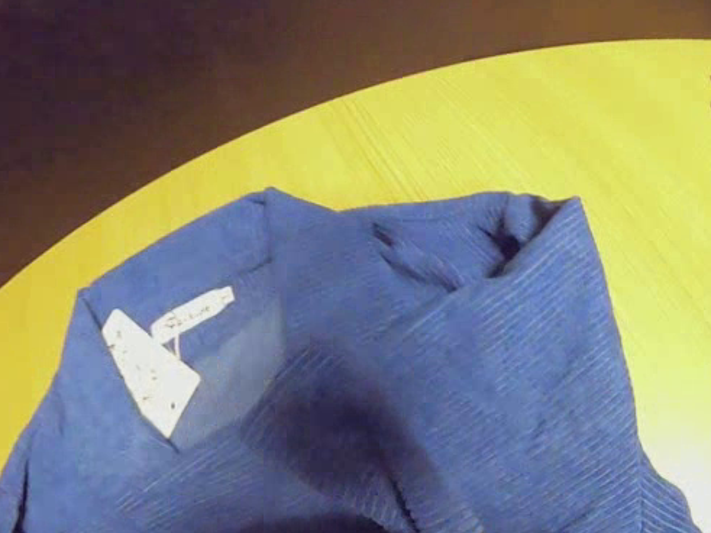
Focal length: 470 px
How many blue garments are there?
There is one blue garment.
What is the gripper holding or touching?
Can't tell; no gripper in view
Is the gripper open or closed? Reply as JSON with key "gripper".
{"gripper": "not visible"}
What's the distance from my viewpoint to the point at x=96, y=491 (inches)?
8.0 in
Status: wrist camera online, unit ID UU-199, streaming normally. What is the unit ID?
UU-199
